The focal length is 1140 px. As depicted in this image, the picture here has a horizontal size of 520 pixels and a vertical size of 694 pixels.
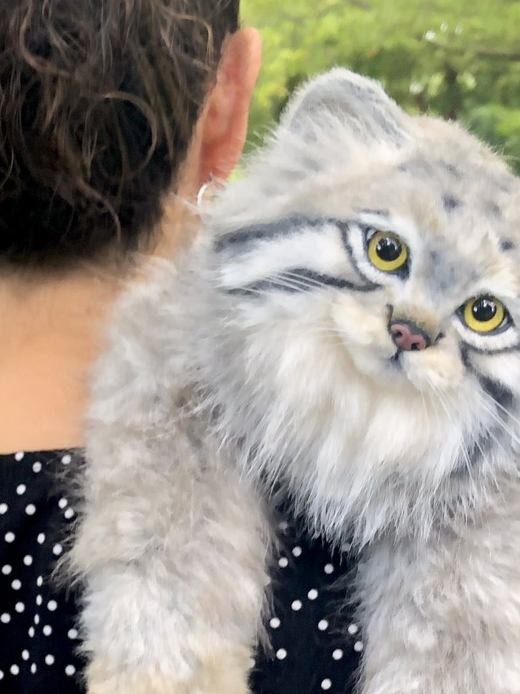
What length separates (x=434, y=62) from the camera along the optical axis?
39.3ft

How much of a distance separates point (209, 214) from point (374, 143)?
161 mm

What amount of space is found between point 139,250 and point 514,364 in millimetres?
372

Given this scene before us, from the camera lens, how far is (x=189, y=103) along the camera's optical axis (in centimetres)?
108

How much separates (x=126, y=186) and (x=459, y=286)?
12.6 inches

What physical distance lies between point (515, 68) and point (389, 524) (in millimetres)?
12736

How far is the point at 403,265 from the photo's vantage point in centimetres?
94

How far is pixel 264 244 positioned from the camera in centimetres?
97

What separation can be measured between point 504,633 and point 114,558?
33cm

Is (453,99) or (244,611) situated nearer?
(244,611)

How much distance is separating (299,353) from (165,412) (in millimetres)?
140

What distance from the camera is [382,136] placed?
105 cm

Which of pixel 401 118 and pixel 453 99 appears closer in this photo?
pixel 401 118

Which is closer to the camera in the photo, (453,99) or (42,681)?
(42,681)

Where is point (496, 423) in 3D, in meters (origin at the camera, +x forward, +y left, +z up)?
(0.94, -0.20, -0.06)

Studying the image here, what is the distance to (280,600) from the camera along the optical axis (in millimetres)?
944

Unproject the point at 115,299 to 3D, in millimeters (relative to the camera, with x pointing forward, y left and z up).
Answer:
(1074, 135, 43)

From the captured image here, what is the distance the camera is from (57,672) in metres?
0.95

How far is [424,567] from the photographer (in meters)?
0.93

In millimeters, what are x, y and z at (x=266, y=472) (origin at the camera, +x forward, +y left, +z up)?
(969, -5, -108)

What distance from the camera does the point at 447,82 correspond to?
42.8 ft
